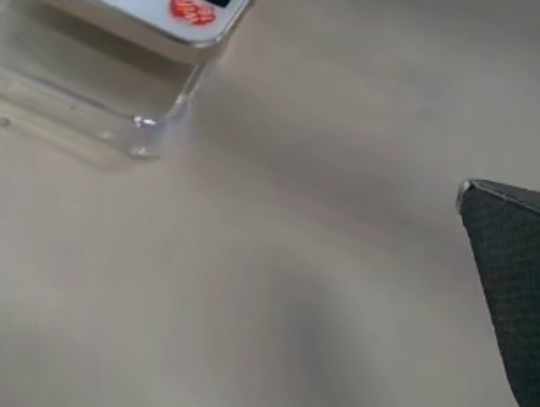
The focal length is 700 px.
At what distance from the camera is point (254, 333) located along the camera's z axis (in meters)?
0.123

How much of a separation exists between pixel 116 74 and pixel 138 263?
49 millimetres

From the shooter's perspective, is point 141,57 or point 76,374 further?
point 141,57

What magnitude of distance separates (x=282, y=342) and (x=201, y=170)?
0.041 metres

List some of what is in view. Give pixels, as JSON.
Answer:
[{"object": "clear plastic phone case", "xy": [46, 64]}]

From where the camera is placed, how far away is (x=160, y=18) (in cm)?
14.9

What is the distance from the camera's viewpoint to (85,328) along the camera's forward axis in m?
0.113

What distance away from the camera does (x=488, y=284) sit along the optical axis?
101 millimetres

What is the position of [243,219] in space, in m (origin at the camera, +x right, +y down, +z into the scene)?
(-0.006, 0.003, 0.139)

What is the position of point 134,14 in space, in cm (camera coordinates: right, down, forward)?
(-2.9, -4.1, 14.7)

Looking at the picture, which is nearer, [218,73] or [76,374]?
[76,374]

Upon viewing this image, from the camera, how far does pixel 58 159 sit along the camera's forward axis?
137mm

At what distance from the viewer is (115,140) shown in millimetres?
143

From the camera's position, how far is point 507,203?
0.096 m

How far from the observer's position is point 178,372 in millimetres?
114

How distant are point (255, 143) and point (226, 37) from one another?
2.5cm

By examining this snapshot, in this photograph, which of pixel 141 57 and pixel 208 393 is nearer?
pixel 208 393

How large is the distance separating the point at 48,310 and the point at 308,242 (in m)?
0.053
